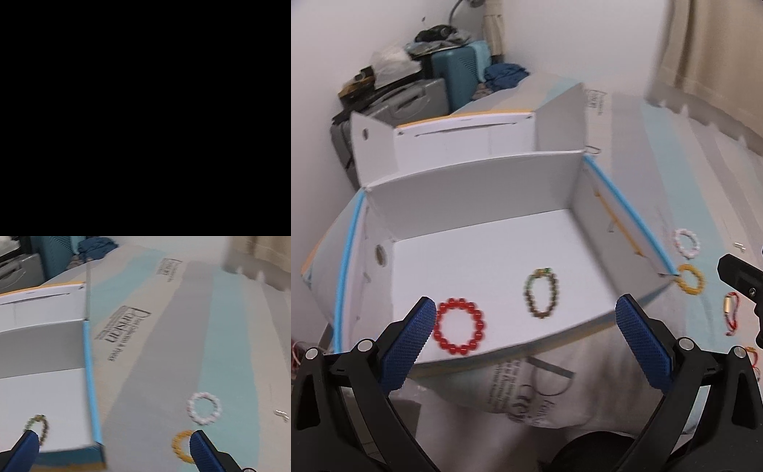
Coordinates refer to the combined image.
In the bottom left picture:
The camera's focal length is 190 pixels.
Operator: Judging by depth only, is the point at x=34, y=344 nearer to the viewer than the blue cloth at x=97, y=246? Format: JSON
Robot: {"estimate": true}
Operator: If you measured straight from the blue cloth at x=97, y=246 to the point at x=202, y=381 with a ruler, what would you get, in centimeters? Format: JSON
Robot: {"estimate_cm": 102}
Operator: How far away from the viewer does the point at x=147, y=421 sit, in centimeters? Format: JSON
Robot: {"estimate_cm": 32}
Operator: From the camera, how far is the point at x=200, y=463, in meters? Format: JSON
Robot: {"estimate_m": 0.09}
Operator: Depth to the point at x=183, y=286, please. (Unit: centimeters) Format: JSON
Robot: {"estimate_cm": 81}
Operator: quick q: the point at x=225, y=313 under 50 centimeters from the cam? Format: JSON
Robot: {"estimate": false}
